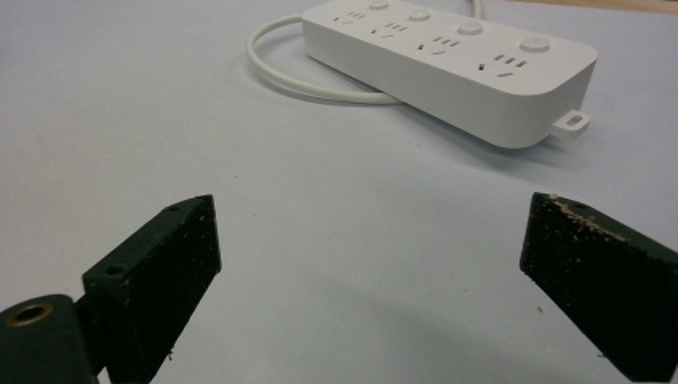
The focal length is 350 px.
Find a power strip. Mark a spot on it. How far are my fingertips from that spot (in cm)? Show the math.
Where the fingertips would meet: pixel (366, 212), depth ≈ 11.2 cm
Power strip: pixel (494, 76), depth ≈ 17.2 cm
Forward = object depth - fingertip depth = 17.2 - 11.2 = 6.0 cm
Right of the fingertips ≈ 6.9 cm
Down from the fingertips ≈ -6.4 cm
Straight-line distance = sqrt(forward^2 + right^2 + down^2) = sqrt(6.0^2 + 6.9^2 + (-6.4)^2) = 11.2 cm
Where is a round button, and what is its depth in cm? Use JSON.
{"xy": [534, 44], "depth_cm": 18.6}
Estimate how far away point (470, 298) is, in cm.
14.0
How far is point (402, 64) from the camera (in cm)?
20.6
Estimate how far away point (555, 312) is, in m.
0.133
